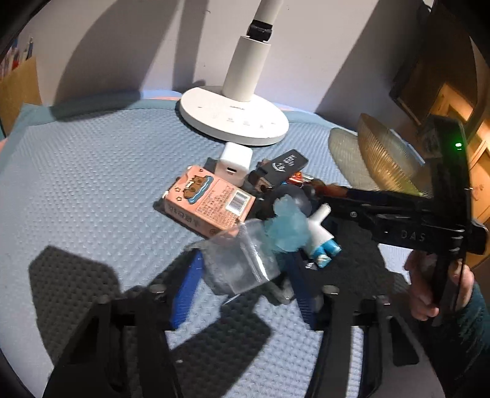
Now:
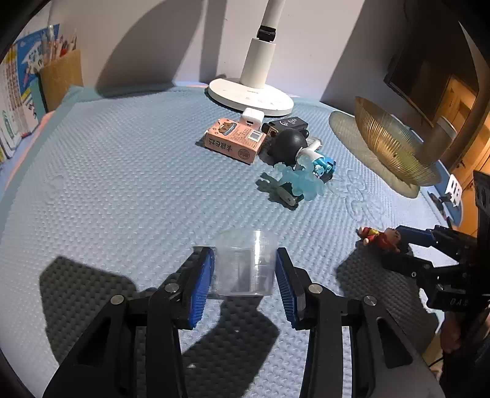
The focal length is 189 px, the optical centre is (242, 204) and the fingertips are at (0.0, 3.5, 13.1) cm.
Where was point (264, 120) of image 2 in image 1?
[251, 165]
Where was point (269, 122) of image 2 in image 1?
[259, 168]
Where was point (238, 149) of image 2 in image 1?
[209, 228]
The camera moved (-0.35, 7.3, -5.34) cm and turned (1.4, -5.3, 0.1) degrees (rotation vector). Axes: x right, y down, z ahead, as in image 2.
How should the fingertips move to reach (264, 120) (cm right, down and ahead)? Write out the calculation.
Same point in image 1: (251, 165)
Lens distortion: too large to triangulate
Depth ~ 26.0 cm
Right of the camera ~ 3.2 cm
Down from the camera ~ -12.5 cm
Offset = (right, down, depth) - fingertips = (3.2, -12.5, 26.0) - (0.0, 3.5, 13.1) = (3.2, -16.0, 12.9) cm
Between the fingers? no
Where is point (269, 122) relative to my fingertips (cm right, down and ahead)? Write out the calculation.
Same point in image 1: (259, 168)
Lens distortion: too large to triangulate
Depth ~ 21.6 cm
Right of the camera ~ 3.3 cm
Down from the camera ~ -10.1 cm
Offset = (right, down, depth) - fingertips = (3.3, -10.1, 21.6) - (0.0, 3.5, 13.1) = (3.3, -13.6, 8.5) cm
Between the fingers? no
